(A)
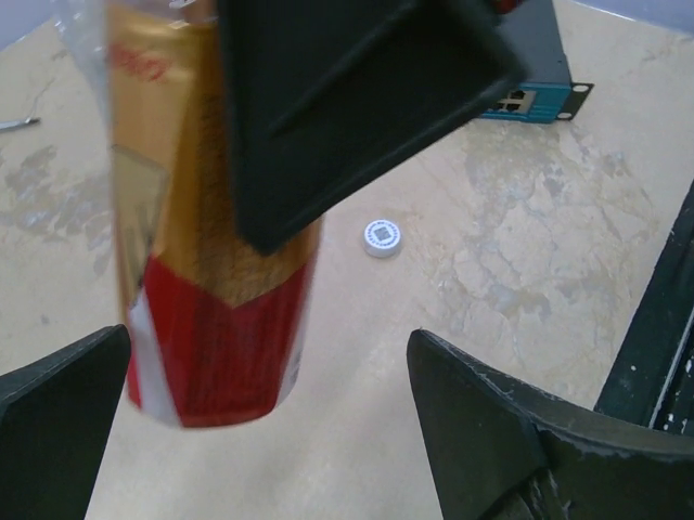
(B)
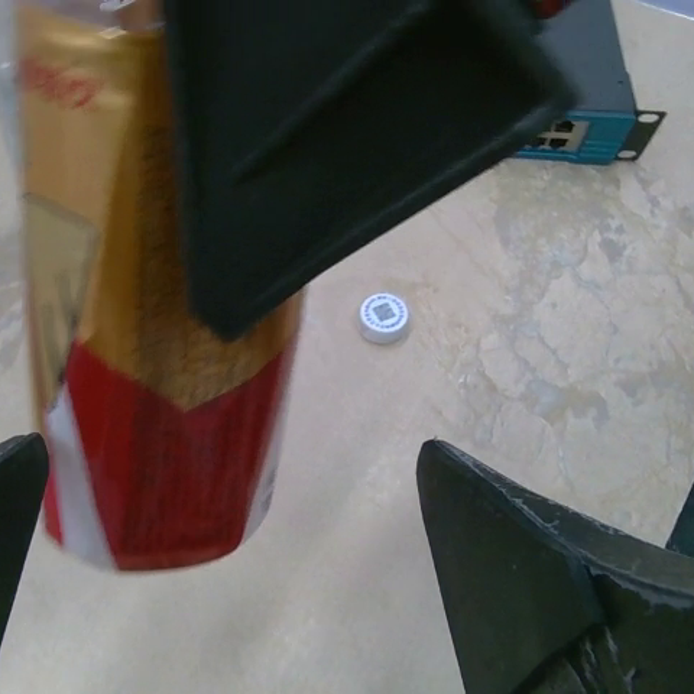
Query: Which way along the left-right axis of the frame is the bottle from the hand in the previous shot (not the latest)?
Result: Left.
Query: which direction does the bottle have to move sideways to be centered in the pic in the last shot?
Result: Right.
